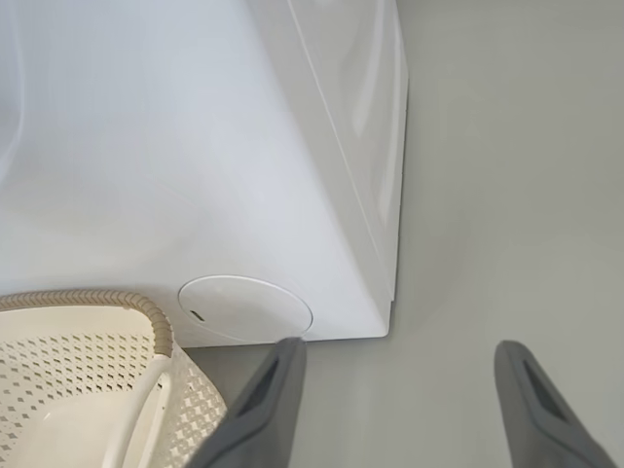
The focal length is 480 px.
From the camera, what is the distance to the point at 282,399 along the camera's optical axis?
0.082 m

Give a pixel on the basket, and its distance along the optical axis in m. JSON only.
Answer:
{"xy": [150, 315], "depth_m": 0.337}

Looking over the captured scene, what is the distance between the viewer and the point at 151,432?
299 mm

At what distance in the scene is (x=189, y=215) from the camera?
0.302 m

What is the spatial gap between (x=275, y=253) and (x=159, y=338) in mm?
95

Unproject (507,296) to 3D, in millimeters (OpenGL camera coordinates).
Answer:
(172, -55, -393)

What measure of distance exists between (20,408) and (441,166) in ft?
1.624

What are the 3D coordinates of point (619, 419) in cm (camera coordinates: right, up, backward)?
(21.9, -13.2, -29.8)

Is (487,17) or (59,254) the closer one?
(59,254)

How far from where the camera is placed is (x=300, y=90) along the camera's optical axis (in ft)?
0.812

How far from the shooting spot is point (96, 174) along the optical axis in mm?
286

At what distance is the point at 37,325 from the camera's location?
1.368ft

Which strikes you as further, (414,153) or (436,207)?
(414,153)

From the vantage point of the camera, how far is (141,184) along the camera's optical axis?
28.6 cm

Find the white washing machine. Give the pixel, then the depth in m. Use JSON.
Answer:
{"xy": [150, 121], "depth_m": 0.249}

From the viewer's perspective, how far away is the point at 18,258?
0.368 metres

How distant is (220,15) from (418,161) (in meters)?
0.371

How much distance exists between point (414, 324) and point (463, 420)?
9.6 centimetres

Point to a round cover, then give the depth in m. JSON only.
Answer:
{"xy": [246, 308], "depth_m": 0.382}

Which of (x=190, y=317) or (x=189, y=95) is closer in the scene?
(x=189, y=95)
